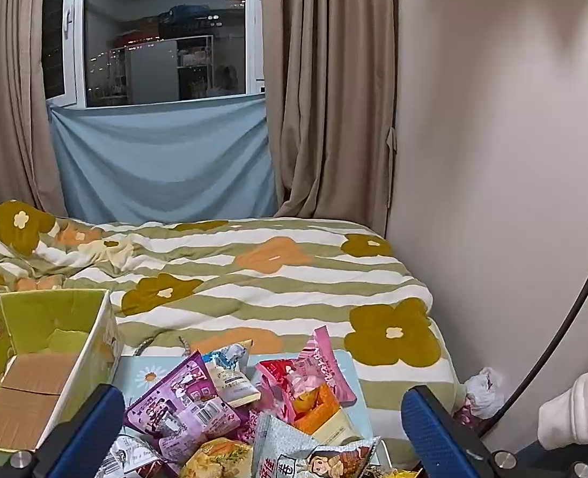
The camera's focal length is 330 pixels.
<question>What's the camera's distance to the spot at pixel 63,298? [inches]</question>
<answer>18 in.</answer>
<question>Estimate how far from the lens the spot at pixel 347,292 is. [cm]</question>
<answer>103 cm.</answer>
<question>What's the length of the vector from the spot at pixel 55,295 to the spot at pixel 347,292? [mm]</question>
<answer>823 mm.</answer>
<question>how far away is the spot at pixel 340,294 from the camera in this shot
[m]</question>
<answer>1.02 m.</answer>
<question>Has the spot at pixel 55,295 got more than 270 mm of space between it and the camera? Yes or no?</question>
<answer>Yes.</answer>
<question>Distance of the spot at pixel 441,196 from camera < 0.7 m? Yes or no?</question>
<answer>No.</answer>
